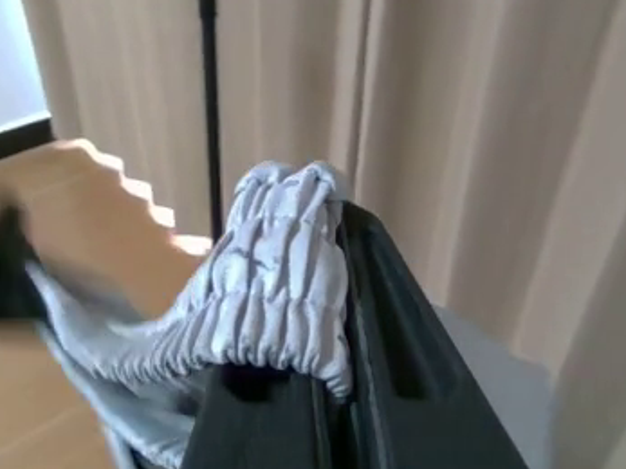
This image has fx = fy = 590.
**What's the depth to the surface at (x=608, y=248)?
[1] 1.58 metres [2] 0.75 metres**
2

**What's the depth to the surface at (x=6, y=446)?
[1] 1.08 metres [2] 0.45 metres [3] 0.70 metres**
1

**What's the depth to the surface at (x=20, y=107)?
[1] 1.96 metres [2] 3.62 metres**
1

**What's the depth to the surface at (x=0, y=165)?
[1] 1.76 metres [2] 0.95 metres**
1

**What's the depth to the surface at (x=128, y=208)?
[1] 2.31 metres [2] 1.07 metres [3] 3.39 metres [4] 1.57 metres**
4

**What's the depth to the surface at (x=542, y=229)?
[1] 0.76 metres [2] 0.20 metres [3] 0.48 metres [4] 0.31 metres**
1

**How far is the surface at (x=136, y=188) from where the picture was taken?
[1] 9.21 metres [2] 1.56 metres [3] 2.82 metres [4] 5.10 metres**
2

**Measure how far the surface at (x=0, y=165) and the surface at (x=136, y=188) are from each other.
[1] 0.76 metres [2] 1.51 metres [3] 0.53 metres [4] 1.07 metres**
3

